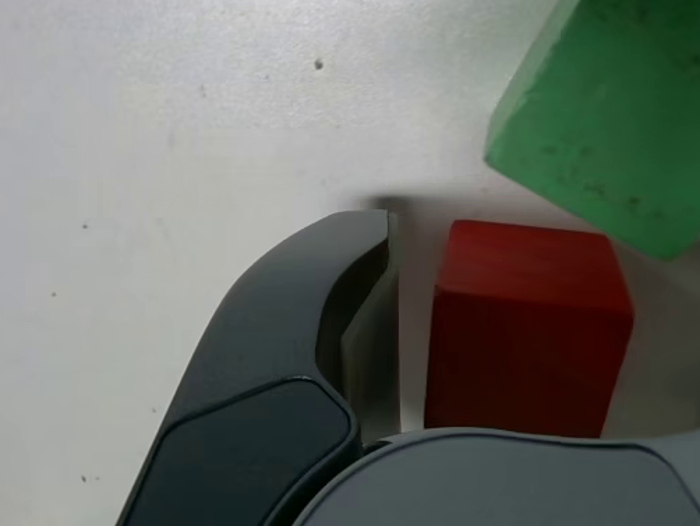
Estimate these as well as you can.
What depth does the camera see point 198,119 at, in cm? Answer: About 14.1 cm
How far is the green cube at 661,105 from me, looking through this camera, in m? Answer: About 0.090 m
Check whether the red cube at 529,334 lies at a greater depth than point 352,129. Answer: Nope
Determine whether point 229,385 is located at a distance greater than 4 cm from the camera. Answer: Yep
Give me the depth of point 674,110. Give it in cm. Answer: About 9.0 cm
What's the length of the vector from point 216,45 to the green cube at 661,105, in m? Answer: About 0.096 m
